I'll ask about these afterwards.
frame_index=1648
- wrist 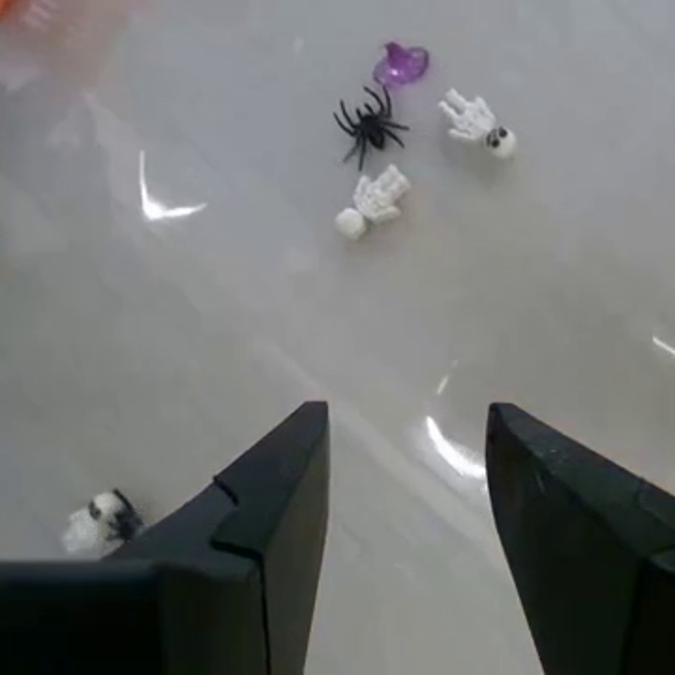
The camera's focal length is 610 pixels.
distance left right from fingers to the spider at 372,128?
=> 8 mm left
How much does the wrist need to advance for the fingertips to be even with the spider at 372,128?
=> 175 mm
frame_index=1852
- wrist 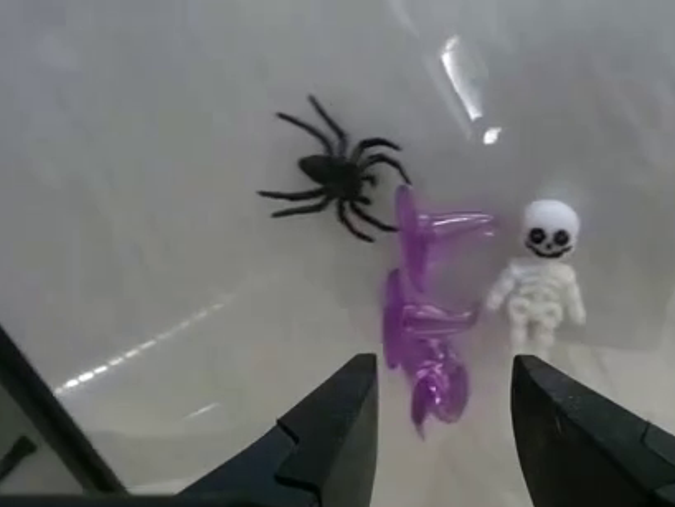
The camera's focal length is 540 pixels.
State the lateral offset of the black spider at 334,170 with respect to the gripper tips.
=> 27 mm left
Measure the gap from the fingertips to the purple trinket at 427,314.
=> 23 mm
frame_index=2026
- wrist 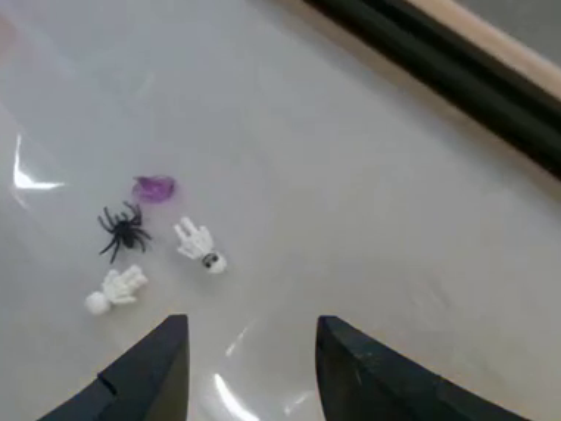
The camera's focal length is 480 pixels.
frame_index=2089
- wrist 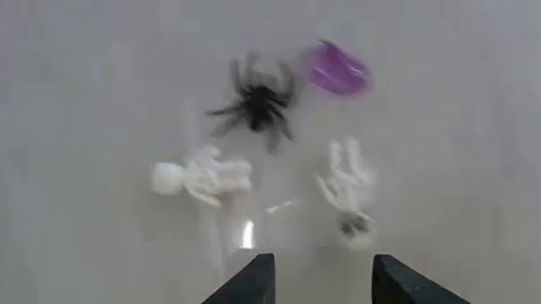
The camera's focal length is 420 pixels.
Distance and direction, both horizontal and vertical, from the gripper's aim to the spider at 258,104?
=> 24 mm left; 38 mm up
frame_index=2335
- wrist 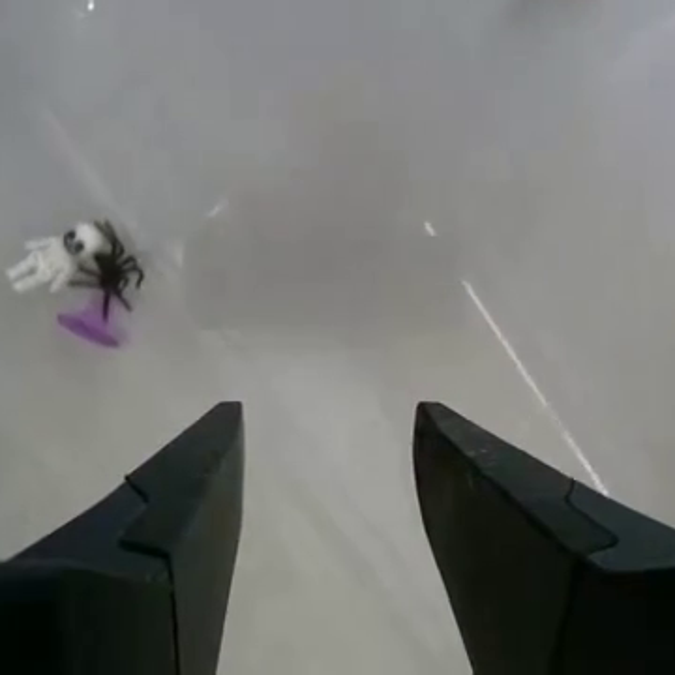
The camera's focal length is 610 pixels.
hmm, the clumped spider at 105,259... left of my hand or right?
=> left
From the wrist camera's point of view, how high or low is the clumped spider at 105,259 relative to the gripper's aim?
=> 6 mm up
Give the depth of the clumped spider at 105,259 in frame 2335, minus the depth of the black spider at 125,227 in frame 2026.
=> -51 mm
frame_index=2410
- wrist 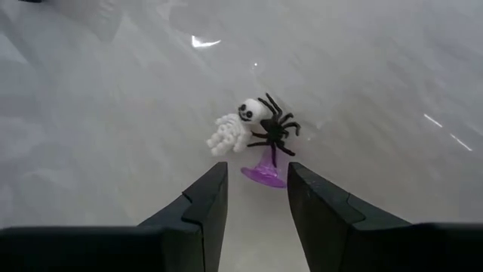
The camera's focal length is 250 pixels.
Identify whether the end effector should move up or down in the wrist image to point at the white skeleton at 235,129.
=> up
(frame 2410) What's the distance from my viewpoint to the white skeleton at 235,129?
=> 121 mm
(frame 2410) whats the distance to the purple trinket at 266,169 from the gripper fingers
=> 13 mm
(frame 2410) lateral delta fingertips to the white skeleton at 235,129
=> 13 mm left
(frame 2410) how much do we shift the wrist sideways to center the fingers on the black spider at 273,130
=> 5 mm right
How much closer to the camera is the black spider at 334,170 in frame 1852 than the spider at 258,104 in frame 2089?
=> 31 mm
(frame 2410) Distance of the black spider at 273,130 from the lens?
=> 117 mm
